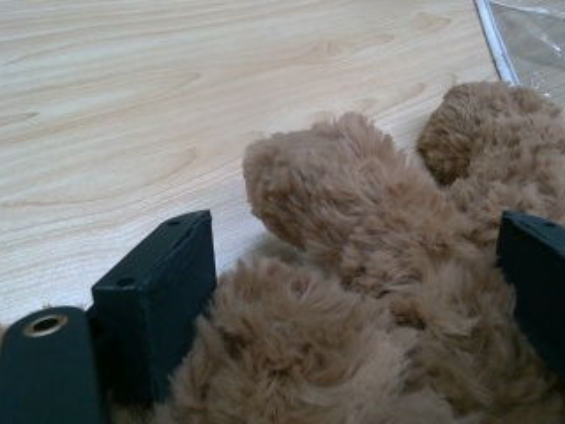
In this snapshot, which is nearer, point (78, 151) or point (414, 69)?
point (78, 151)

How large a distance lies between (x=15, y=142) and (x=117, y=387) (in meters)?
0.204

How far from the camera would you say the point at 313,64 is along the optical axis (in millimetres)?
282

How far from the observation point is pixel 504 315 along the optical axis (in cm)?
8.4

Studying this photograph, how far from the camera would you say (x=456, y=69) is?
297 millimetres

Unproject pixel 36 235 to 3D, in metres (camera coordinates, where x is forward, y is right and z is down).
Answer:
(0.198, -0.120, 0.012)

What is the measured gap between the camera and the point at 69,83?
0.249 metres

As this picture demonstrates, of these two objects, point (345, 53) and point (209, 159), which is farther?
point (345, 53)

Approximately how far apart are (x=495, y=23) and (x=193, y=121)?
0.294 metres

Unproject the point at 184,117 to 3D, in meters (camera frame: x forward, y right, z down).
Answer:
(0.244, -0.060, -0.059)

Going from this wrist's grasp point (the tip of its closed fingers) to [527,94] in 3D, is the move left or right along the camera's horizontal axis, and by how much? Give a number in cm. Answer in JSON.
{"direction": "right", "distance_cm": 11.1}

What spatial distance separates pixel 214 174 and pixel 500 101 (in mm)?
162

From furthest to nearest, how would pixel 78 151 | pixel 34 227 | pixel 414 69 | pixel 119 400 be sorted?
pixel 414 69
pixel 78 151
pixel 34 227
pixel 119 400

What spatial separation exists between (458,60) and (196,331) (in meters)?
0.312

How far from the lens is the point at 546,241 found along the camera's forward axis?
75 mm

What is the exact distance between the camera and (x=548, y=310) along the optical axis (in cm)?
7.4

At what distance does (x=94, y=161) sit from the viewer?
22.2 cm

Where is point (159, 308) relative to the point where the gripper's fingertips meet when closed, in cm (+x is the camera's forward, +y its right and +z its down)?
(-4.0, -4.2, 1.0)

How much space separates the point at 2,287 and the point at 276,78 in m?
0.196

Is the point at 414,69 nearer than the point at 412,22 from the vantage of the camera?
Yes

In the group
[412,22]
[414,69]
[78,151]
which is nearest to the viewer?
[78,151]

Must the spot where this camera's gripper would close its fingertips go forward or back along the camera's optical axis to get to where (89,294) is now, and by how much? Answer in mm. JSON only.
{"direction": "forward", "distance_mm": 73}

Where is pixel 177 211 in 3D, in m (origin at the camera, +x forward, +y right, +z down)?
(0.211, -0.056, 0.000)

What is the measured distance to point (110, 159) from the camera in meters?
0.224

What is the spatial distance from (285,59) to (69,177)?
0.163m

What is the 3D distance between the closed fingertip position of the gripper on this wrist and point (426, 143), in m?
0.149

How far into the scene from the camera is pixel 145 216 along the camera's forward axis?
0.683ft
